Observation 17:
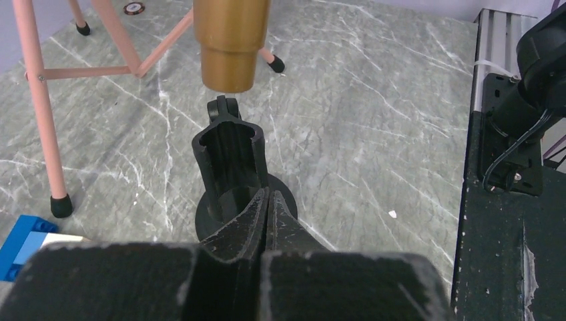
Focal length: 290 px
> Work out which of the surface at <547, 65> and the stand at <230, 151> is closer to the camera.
the stand at <230, 151>
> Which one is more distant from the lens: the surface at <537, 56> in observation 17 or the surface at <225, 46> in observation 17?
the surface at <537, 56> in observation 17
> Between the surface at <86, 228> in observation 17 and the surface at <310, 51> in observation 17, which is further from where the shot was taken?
the surface at <310, 51> in observation 17
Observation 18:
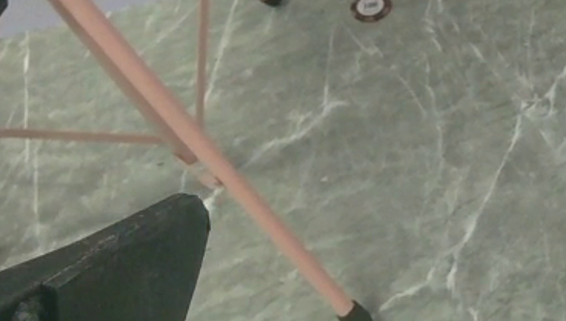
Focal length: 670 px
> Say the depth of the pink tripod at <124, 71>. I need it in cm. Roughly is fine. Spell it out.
forty centimetres
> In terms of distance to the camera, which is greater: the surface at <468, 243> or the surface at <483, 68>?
the surface at <483, 68>
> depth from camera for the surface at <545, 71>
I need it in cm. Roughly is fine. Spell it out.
fifty-five centimetres
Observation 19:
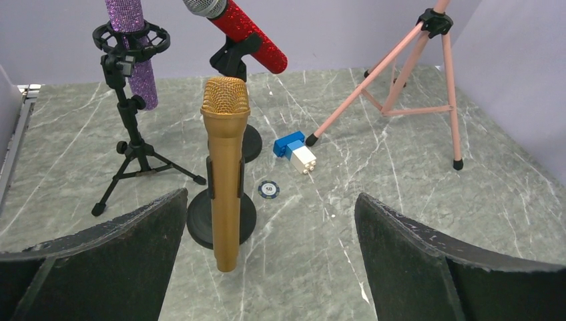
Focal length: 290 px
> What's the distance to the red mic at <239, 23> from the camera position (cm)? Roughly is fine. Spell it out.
thirty-nine centimetres
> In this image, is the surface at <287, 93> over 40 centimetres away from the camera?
yes
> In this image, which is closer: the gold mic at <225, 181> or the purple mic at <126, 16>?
the gold mic
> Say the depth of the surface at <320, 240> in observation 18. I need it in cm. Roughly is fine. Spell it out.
fifty-four centimetres
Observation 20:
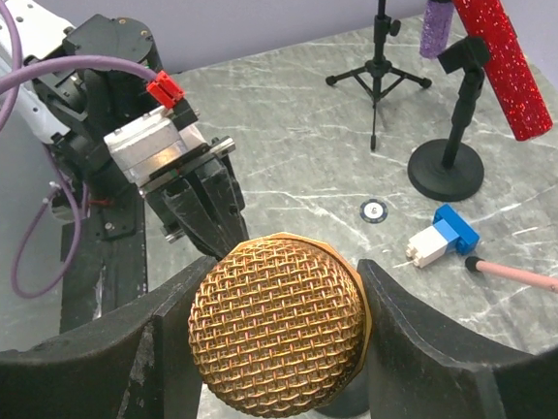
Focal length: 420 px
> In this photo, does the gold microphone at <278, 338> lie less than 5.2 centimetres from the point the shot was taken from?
no
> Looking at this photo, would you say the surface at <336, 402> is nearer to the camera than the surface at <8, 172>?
yes
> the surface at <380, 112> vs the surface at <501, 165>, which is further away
the surface at <380, 112>
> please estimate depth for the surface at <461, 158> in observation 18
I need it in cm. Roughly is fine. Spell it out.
fifty-three centimetres
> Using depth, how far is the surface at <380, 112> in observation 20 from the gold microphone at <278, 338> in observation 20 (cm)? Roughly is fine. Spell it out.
sixty-six centimetres
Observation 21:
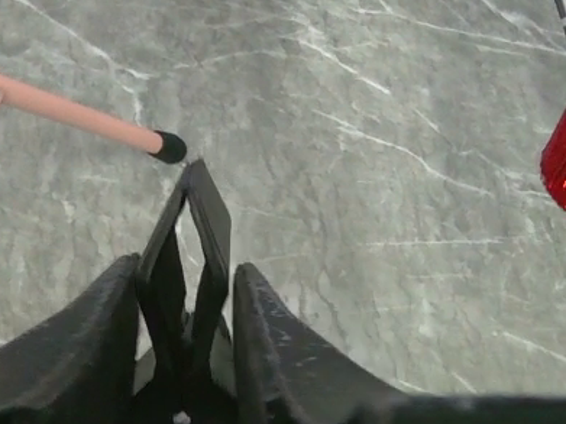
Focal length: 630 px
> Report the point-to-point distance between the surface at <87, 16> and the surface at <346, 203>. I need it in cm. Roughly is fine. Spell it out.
twenty-six centimetres
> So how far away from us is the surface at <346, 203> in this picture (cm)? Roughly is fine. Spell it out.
forty-one centimetres
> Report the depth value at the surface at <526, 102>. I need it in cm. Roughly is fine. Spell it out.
forty-six centimetres
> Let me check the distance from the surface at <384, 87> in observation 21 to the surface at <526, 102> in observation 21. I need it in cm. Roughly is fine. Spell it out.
ten centimetres
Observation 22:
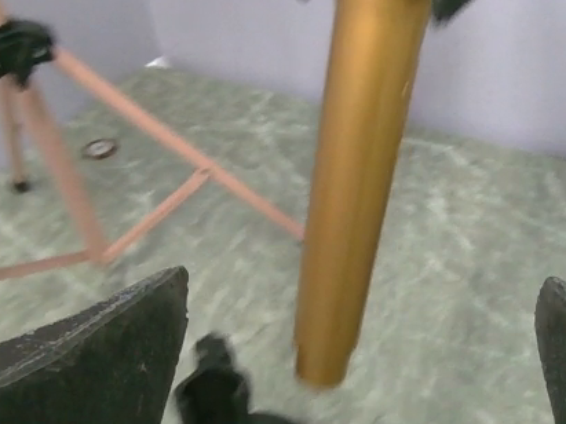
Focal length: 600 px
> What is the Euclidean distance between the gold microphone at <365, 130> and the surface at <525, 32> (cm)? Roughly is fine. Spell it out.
fifty-four centimetres
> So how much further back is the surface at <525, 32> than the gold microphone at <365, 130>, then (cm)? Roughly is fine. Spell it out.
forty-five centimetres
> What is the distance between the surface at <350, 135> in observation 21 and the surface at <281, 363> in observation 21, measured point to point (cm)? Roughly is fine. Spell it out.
thirty-six centimetres
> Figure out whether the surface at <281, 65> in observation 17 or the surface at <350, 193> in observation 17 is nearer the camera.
the surface at <350, 193> in observation 17
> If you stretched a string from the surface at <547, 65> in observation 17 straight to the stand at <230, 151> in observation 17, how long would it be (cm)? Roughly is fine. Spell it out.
thirty-three centimetres
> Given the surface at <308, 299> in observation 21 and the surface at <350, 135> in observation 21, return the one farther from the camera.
the surface at <350, 135> in observation 21
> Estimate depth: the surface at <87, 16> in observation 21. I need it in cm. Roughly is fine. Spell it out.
forty-nine centimetres
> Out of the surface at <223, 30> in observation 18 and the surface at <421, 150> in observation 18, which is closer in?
the surface at <421, 150> in observation 18
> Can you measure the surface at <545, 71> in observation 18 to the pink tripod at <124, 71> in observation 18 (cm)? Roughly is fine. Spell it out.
thirty-five centimetres
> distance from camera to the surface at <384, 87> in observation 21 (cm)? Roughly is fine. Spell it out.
forty-six centimetres
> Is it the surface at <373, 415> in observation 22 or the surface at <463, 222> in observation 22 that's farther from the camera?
the surface at <463, 222> in observation 22
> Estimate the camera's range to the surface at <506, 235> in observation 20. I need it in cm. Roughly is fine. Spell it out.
fifty-five centimetres
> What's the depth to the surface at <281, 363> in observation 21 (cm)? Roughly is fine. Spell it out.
nine centimetres
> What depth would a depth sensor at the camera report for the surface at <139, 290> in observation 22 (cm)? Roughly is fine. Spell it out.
thirteen centimetres
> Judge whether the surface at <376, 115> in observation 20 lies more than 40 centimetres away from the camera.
yes
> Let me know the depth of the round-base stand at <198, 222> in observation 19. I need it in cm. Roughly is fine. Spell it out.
forty-six centimetres
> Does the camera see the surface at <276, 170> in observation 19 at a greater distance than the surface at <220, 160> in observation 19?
yes
